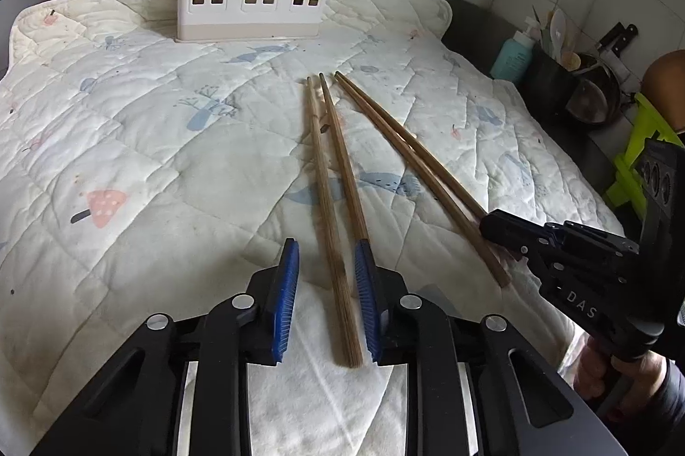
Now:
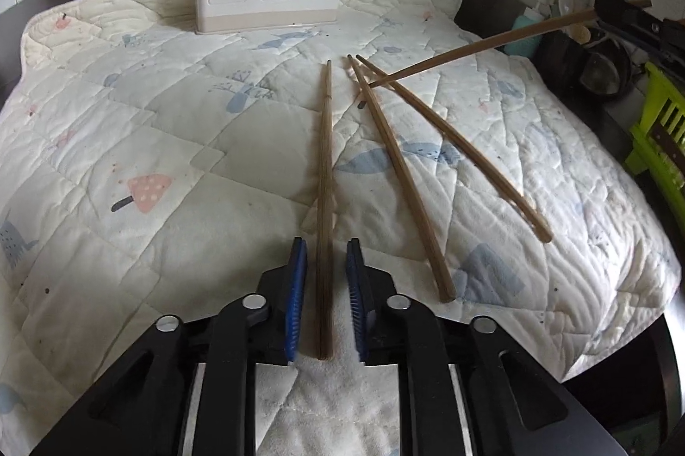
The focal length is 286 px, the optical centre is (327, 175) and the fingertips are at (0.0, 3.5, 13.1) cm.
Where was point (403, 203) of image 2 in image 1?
[349, 237]
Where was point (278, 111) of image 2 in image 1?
[237, 131]
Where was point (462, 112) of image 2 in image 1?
[432, 139]
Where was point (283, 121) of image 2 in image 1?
[240, 143]
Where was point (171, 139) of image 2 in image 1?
[132, 154]
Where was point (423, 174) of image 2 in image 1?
[376, 206]
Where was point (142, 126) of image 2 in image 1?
[108, 138]
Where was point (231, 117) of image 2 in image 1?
[191, 135]
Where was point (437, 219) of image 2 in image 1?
[384, 257]
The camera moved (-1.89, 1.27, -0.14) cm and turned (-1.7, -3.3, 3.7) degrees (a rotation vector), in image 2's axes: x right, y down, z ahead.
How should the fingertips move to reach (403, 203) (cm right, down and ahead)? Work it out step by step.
In image 1: (349, 237)
Lens distortion: small
Without the rotation = (349, 237) rotated by (1.7, 3.3, -3.7) degrees = (369, 226)
Parallax in x = 369 − 403 = -34 px
Pixels from centre = 369 − 327 = 42 px
Depth = (focal length × move right − pixels from centre × move ahead) / parallax = (286 × (-1.89) − 42 × (-0.14)) / (-34) = (-540.54 − (-5.88)) / (-34) = -534.66 / (-34) = 15.7 cm
Right of the camera = (x − centre x) × depth / focal length = (403 − 327) × 15.7 / 286 = 4.2 cm
Down from the camera = (y − centre y) × depth / focal length = (203 − 175) × 15.7 / 286 = 1.5 cm
Offset = (right, down, depth) − fingertips = (4.2, 1.5, 15.7) − (0.0, 3.5, 13.1) = (4.2, -2.0, 2.6) cm
Is that point where the fingertips would close? no
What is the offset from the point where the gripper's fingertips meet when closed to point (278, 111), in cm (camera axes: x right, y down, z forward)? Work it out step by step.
In image 1: (237, 131)
Lens distortion: too large to triangulate
Depth ≈ 19.5 cm
Right of the camera = (x − centre x) × depth / focal length = (278 − 327) × 19.5 / 286 = -3.3 cm
Down from the camera = (y − centre y) × depth / focal length = (111 − 175) × 19.5 / 286 = -4.4 cm
Offset = (right, down, depth) − fingertips = (-3.3, -4.4, 19.5) − (0.0, 3.5, 13.1) = (-3.3, -7.9, 6.4) cm
Is that point where the fingertips would close? no
